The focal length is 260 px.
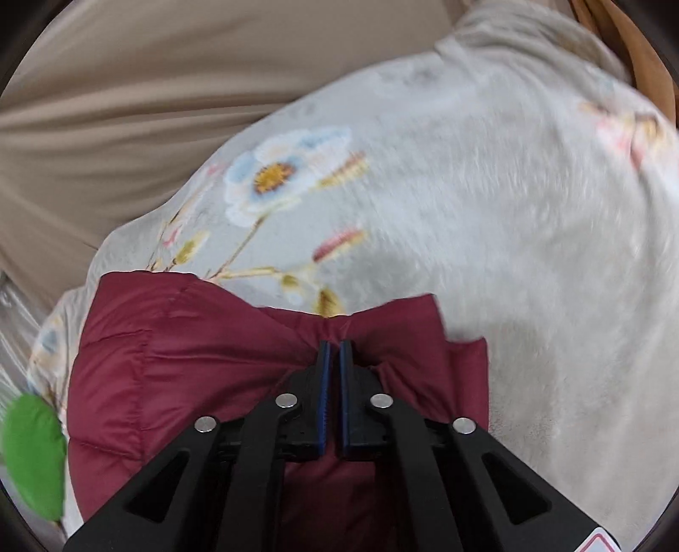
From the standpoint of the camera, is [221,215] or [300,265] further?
[221,215]

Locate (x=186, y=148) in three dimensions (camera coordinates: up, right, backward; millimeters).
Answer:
(259, -289, -387)

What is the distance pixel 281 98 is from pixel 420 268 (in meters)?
0.41

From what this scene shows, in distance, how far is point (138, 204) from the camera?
0.44 m

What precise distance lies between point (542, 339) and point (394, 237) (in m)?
0.12

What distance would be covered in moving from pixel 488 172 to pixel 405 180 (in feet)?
0.23

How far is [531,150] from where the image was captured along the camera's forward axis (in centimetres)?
15.7

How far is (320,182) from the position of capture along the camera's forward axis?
10.02 inches

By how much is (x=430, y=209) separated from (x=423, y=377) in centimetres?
12.7

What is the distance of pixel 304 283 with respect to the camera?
0.21 m

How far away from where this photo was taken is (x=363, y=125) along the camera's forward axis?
10.61 inches

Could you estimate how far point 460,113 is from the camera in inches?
8.27

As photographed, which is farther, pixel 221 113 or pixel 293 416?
pixel 221 113

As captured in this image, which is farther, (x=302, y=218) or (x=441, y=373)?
(x=302, y=218)

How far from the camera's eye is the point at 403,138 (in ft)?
0.76

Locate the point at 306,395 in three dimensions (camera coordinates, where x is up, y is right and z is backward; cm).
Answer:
(-3.7, -1.1, -8.3)

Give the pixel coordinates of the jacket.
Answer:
(169, 361)

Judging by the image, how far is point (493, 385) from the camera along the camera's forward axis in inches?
4.03
